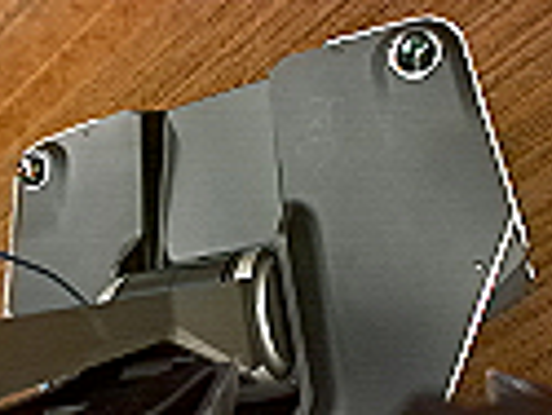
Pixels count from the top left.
distance from camera to point (536, 116)? Report lengths in millimeters. Leave out the unit.
551
For my depth test, please say which of point (68, 390) and point (501, 161) is the farther object.
point (501, 161)
For this image, determine the depth of point (284, 298). Report lengths in millimeters. Leave out the unit.
375
Using depth, how far is point (351, 267) from point (68, 390)? Report lengths in millimeters. Leave out the unit.
260
Is distance camera to point (351, 267) smaller than 200 millimetres? Write 1 for yes and 0 for no.
0
Taking depth into account, what's the distance between point (501, 161) and point (311, 99)? Report lengths in millimeters. Leave out the unit.
216
